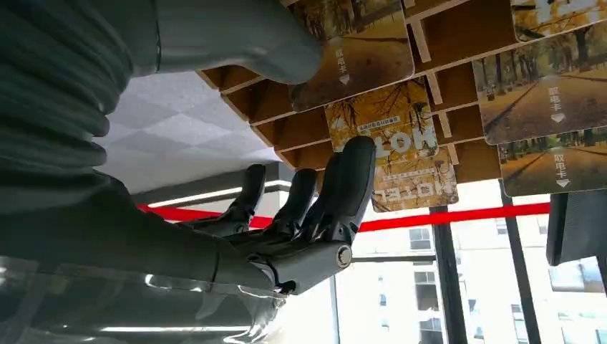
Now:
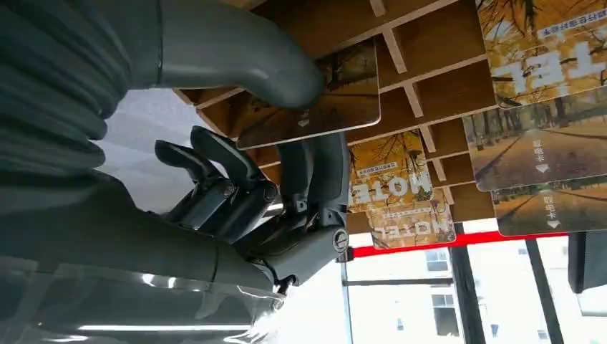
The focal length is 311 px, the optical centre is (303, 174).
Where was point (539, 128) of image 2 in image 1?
[557, 74]
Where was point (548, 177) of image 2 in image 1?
[564, 127]
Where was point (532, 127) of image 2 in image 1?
[549, 73]
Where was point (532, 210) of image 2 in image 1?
[541, 169]
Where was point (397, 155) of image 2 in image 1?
[400, 108]
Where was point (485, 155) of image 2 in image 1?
[496, 105]
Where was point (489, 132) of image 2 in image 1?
[501, 80]
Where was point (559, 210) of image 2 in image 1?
[570, 168]
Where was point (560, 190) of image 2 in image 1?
[572, 147]
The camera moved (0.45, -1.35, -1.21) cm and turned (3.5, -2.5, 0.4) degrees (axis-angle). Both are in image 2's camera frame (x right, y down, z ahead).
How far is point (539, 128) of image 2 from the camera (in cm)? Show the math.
Same point in image 1: (557, 74)
Lens distortion: small
Without the rotation = (557, 74) rotated by (-3.5, 2.5, -0.4) degrees = (575, 89)
Disparity in y = 89 - 128 = -39 px
Pixels from centre = 89 - 174 = -85 px
Depth = (focal length × move down - pixels from centre × move ahead) / disparity = (311 × (-1.35) - (-85) × (-1.21)) / (-39) = (-419.85 - 102.85) / (-39) = -522.7 / (-39) = 13.4 cm
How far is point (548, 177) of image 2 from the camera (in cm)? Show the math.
Same point in image 1: (564, 127)
Lens distortion: small
Without the rotation = (564, 127) rotated by (-3.5, 2.5, -0.4) degrees = (586, 143)
Disparity in x = 586 - 548 = 38 px
Pixels from centre = 586 - 303 = 283 px
Depth = (focal length × move right - pixels from centre × move ahead) / disparity = (311 × 0.45 - 283 × (-1.21)) / 38 = (139.95 - (-342.43)) / 38 = 482.38 / 38 = 12.7 cm
